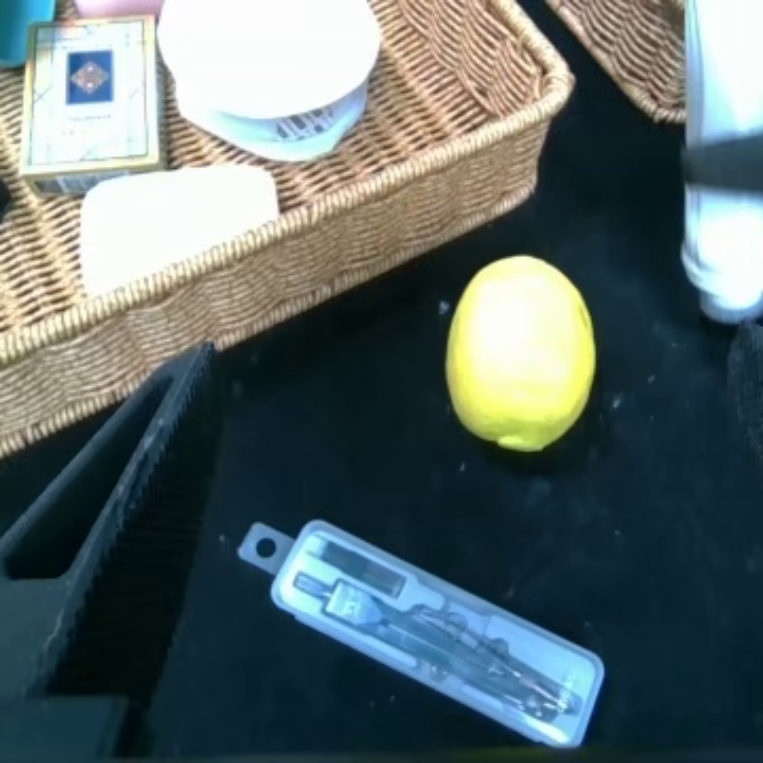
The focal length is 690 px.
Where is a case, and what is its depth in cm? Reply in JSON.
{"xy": [418, 632], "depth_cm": 25.5}
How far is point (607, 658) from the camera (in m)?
0.266
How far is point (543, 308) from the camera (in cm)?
26.6
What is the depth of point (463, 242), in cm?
34.5
